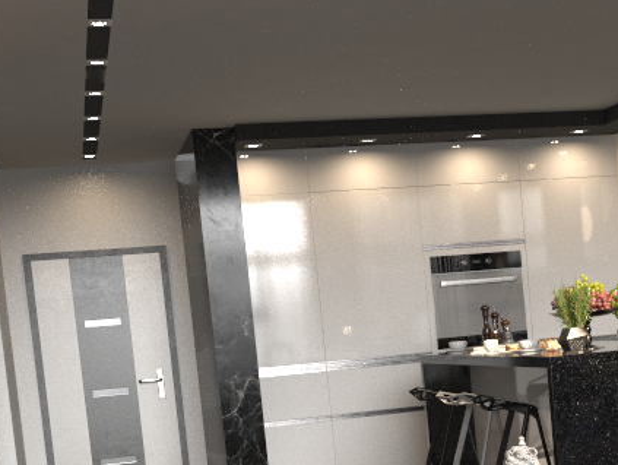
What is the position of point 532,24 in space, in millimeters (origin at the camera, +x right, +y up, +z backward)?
(1017, 935, -5931)

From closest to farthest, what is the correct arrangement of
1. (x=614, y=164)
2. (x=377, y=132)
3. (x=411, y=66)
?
(x=411, y=66), (x=377, y=132), (x=614, y=164)

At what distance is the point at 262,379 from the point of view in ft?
27.9

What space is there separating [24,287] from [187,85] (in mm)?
3064

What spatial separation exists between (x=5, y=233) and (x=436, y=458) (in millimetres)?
3667

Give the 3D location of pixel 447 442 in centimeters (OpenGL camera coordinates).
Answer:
(76, -116, -704)

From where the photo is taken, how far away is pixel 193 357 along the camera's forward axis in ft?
31.2

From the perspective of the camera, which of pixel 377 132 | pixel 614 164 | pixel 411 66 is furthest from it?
pixel 614 164

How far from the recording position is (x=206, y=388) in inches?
351

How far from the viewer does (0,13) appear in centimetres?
522

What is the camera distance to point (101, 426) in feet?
30.6

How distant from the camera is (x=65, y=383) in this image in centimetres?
930

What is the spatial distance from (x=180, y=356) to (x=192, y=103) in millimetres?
2678

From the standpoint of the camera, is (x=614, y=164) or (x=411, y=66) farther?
(x=614, y=164)

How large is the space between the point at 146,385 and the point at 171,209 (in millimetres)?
1275

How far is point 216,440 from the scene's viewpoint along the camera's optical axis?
8.57m

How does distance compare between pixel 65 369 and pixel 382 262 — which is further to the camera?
pixel 65 369

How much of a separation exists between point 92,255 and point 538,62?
3906 millimetres

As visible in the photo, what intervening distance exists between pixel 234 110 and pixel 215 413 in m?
2.05

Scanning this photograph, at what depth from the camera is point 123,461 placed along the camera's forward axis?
30.6 feet

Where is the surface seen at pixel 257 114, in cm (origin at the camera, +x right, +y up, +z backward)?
(-29, 67, -787)

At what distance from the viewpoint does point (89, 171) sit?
9.50 meters

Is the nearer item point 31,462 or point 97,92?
point 97,92
